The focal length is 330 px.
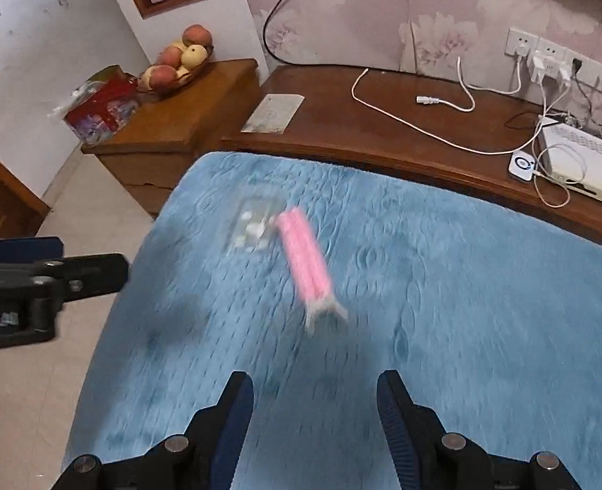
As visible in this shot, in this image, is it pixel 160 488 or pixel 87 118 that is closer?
pixel 160 488

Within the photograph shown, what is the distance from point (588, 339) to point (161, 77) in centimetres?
100.9

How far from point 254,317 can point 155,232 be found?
153 mm

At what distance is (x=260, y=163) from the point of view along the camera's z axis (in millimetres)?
337

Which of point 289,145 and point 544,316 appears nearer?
point 544,316

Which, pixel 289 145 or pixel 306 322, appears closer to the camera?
pixel 306 322

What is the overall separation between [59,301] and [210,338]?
6.60 inches

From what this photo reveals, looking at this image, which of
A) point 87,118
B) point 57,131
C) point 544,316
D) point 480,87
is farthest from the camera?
point 57,131

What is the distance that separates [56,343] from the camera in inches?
42.20

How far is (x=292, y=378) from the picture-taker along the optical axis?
0.737ft

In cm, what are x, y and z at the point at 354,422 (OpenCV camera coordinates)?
(3.7, 12.1, 20.0)

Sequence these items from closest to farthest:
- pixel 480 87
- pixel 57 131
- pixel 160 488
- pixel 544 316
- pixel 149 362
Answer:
pixel 160 488 → pixel 544 316 → pixel 149 362 → pixel 480 87 → pixel 57 131

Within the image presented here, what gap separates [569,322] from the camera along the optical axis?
19.6cm

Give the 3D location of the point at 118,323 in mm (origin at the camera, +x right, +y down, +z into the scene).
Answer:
(-180, 70, 279)

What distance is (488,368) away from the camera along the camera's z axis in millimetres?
198

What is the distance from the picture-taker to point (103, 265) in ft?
0.419

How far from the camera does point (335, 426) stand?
0.201 meters

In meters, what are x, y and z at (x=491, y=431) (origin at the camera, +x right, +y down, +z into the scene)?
(0.135, 0.126, 0.174)

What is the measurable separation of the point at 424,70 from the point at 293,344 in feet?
3.076

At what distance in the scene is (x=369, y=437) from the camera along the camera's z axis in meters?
0.193

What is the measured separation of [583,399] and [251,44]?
1.097 metres

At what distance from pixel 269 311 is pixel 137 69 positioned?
237.0 cm

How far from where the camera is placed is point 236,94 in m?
0.839
